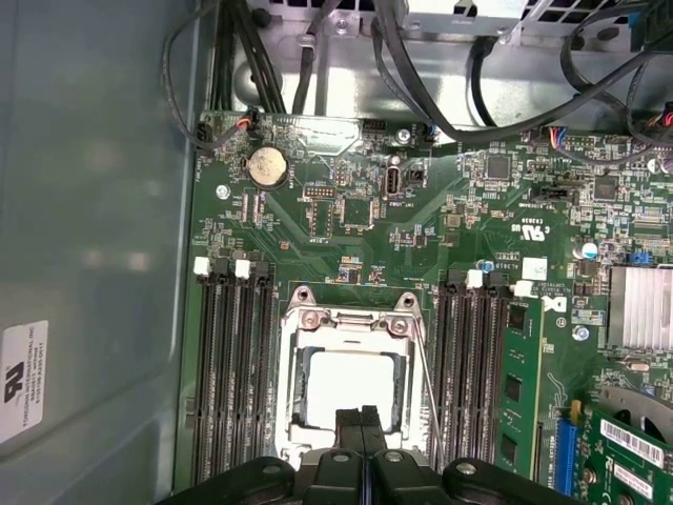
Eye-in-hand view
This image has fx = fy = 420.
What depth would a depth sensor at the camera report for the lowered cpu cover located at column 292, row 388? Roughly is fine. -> 215 mm
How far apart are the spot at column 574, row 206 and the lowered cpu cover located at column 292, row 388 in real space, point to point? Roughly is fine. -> 177 mm
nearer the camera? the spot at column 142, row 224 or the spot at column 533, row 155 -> the spot at column 142, row 224
